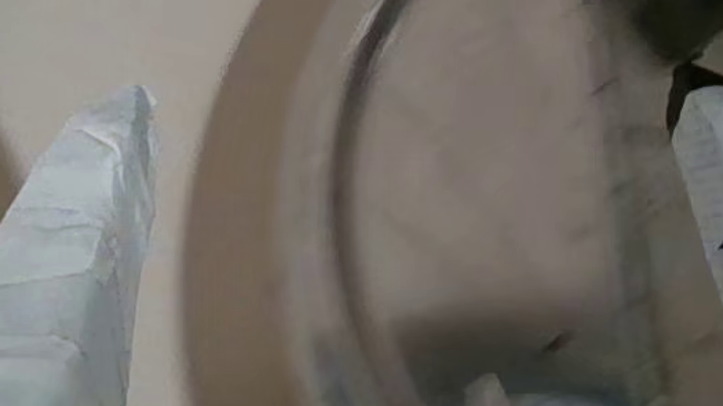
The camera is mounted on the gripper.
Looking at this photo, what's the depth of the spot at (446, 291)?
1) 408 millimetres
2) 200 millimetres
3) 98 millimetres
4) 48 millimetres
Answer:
2
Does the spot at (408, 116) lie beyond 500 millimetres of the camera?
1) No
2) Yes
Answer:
1
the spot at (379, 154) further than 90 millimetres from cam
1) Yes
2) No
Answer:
1
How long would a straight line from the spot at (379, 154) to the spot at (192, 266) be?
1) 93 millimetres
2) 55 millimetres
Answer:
2
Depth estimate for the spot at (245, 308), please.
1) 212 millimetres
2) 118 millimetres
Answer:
1
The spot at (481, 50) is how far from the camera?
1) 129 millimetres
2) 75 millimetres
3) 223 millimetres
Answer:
3
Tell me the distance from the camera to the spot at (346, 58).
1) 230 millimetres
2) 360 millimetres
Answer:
1
